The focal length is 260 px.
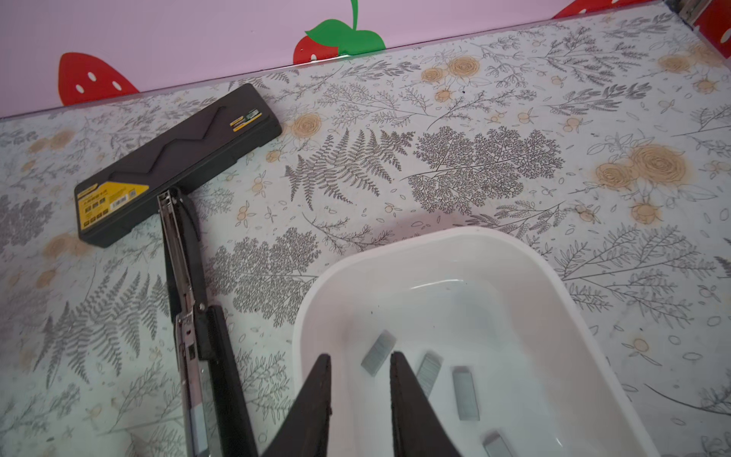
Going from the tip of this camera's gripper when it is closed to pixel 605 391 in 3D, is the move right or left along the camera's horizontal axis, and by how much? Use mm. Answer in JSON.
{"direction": "right", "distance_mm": 122}

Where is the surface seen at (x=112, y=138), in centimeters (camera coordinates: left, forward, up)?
(37.4, 38.5, 11.7)

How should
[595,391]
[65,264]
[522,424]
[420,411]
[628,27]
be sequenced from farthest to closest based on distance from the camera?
[628,27]
[65,264]
[522,424]
[595,391]
[420,411]

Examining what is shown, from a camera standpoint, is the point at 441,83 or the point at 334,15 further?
the point at 334,15

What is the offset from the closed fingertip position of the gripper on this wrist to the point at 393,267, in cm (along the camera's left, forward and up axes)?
(-2.5, 9.5, 1.9)

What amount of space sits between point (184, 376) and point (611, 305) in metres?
0.33

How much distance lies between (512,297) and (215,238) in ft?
0.94

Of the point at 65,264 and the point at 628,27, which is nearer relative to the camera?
the point at 65,264

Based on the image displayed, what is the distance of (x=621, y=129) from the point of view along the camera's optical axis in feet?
0.85

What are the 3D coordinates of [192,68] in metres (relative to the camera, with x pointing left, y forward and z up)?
(0.281, 0.427, 0.240)

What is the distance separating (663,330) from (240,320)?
0.33 metres

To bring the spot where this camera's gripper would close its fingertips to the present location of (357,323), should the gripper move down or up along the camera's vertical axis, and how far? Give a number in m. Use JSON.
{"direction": "down", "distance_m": 0.029}

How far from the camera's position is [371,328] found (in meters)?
0.21

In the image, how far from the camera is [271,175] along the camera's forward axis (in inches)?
12.00

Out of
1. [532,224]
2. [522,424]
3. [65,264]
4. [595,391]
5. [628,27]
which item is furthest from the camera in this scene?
[628,27]

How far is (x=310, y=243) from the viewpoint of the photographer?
0.26 m

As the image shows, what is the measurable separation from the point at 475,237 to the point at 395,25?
1.154ft

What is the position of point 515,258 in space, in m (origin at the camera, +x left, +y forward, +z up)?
(-0.100, 0.166, -0.022)

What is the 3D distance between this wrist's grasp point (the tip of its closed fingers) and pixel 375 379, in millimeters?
120

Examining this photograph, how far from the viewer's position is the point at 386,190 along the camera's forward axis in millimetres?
272

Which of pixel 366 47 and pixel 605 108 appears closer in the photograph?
pixel 605 108

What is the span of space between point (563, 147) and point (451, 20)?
0.806ft

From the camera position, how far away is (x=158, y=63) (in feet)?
1.38

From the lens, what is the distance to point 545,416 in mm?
170

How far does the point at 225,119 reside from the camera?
32.1cm

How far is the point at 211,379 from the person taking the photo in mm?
196
